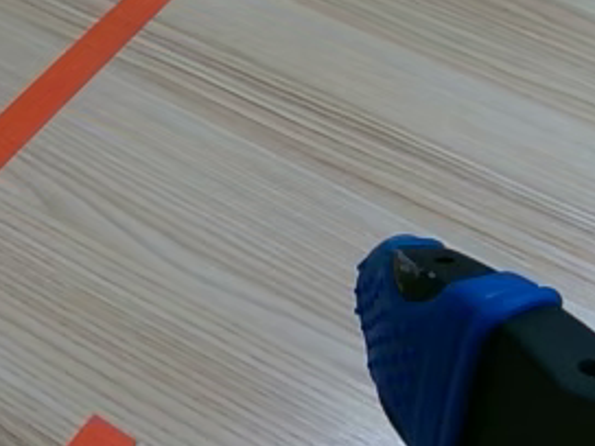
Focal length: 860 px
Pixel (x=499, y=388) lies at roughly 103 mm from the camera.
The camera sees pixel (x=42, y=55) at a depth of 393 mm.
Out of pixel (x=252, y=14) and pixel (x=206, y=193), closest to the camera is pixel (x=206, y=193).
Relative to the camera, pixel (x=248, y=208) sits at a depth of 356 mm.
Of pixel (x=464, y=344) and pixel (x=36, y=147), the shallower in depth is pixel (x=464, y=344).
